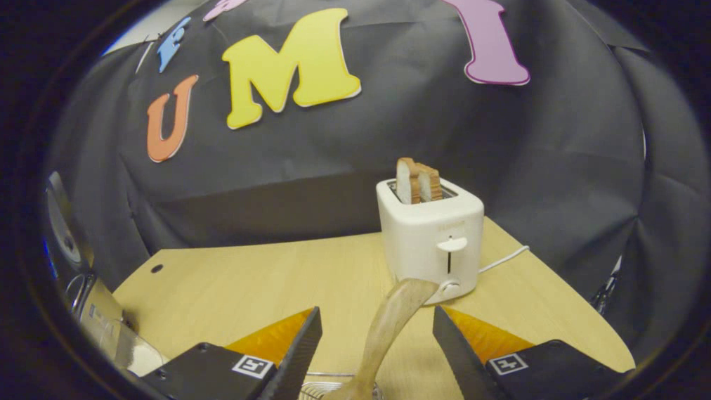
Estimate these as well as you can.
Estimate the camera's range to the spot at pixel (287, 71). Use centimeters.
43.0 centimeters.
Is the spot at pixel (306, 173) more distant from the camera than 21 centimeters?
Yes.
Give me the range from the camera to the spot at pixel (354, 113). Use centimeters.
43.2 centimeters.
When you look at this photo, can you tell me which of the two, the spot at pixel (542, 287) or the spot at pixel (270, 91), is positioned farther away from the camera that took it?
The spot at pixel (270, 91).
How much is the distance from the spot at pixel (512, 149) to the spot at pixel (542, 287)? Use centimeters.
32.5 centimeters.
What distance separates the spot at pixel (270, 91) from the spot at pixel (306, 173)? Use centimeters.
24.2 centimeters.
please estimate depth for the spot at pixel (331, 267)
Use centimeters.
41.7 centimeters.
